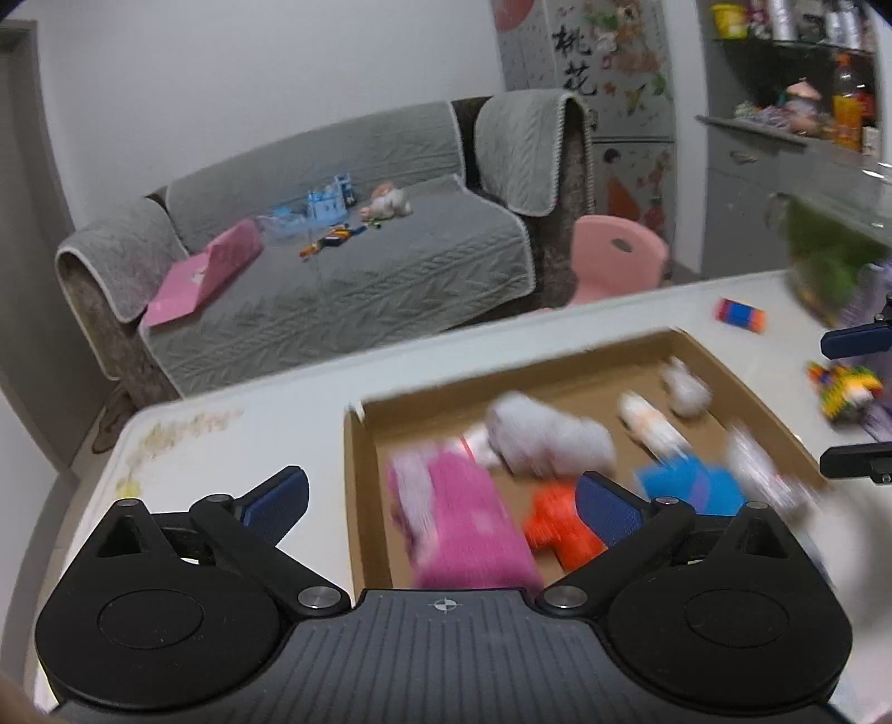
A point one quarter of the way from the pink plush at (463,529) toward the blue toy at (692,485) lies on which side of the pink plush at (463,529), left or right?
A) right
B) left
A) right
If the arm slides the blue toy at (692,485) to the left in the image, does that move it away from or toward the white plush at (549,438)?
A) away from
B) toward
B) toward
